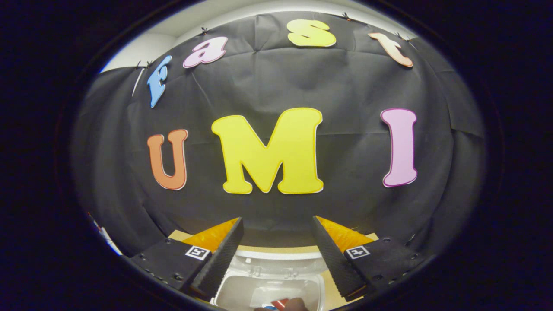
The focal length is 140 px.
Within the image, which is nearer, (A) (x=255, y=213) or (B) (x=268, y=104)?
(B) (x=268, y=104)

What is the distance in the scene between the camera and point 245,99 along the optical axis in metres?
0.394

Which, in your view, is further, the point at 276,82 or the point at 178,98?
the point at 178,98

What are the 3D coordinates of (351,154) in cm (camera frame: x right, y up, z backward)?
(22.3, 1.9, -37.6)

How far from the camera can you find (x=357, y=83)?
0.327 metres

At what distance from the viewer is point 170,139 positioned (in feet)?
1.463

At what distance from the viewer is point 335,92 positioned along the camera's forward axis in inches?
13.89

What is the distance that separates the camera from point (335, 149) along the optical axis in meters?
0.382

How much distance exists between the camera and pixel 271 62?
1.177ft

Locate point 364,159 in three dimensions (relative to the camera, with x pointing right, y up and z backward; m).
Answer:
(0.270, 0.003, -0.367)

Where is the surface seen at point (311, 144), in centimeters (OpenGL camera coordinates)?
(10.0, 5.1, -39.1)

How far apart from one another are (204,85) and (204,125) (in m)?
0.186

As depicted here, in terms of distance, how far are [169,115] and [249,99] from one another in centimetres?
38.2

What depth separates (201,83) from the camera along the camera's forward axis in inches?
15.58

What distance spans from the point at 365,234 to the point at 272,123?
27.15 inches

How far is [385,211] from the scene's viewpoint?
398 millimetres

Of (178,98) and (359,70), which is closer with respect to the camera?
(359,70)

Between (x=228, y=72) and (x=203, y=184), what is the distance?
48.5cm

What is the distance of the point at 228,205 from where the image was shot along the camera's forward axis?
0.467 metres

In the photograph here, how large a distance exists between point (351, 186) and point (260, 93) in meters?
0.445

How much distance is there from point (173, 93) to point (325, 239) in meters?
0.719
